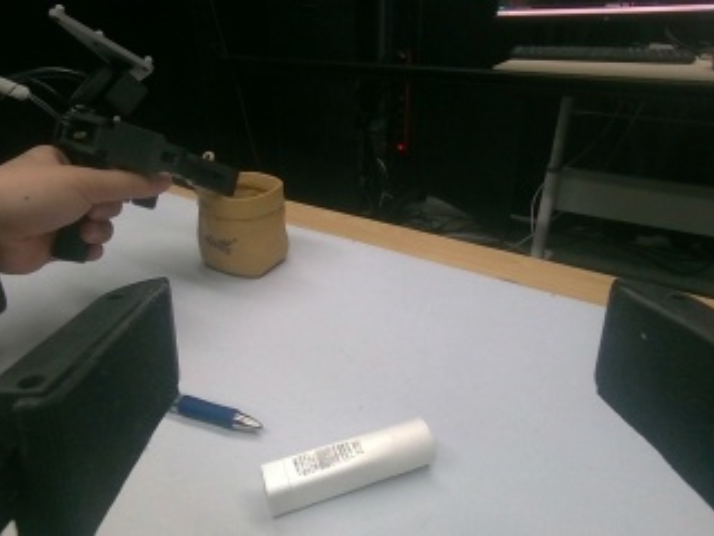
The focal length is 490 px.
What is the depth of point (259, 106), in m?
1.55
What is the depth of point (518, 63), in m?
1.29
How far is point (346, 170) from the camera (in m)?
1.69
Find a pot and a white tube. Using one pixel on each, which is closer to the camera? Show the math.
Pot: at (242, 226), depth ~ 42.1 cm
White tube: at (346, 463), depth ~ 24.1 cm
Depths: 24.1 < 42.1
Closer to the camera: white tube
